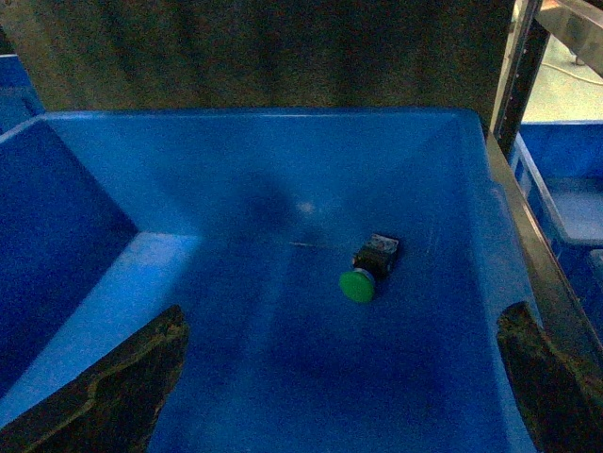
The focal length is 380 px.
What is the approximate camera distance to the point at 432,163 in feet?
1.05

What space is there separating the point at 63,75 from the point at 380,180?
0.34 metres

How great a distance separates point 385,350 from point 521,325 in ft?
0.83

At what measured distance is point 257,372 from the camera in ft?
1.09

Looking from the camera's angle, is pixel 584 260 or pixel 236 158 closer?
pixel 236 158

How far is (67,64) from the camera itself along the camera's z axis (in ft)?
1.24

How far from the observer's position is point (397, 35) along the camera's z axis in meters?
0.28

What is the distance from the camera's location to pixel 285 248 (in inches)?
17.02

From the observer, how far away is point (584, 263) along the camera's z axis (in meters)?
0.64

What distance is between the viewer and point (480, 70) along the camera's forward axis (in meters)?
0.28

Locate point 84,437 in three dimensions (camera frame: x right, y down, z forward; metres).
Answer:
(-0.039, 0.036, 0.066)

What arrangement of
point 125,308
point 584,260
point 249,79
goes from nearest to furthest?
1. point 249,79
2. point 125,308
3. point 584,260

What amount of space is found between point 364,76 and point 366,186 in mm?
97

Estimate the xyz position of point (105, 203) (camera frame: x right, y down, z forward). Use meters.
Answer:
(-0.255, -0.041, 0.474)

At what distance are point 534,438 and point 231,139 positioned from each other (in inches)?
13.05

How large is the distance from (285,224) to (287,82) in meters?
0.15

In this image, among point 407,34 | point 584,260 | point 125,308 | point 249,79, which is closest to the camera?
point 407,34

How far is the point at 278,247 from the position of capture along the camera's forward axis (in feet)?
1.43

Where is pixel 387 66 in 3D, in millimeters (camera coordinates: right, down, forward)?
(66, -136, 299)

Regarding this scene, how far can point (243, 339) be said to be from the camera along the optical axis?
35.9 cm

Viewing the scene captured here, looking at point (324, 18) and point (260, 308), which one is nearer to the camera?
point (324, 18)

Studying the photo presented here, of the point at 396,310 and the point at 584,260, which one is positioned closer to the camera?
the point at 396,310

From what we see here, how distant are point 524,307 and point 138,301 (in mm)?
401
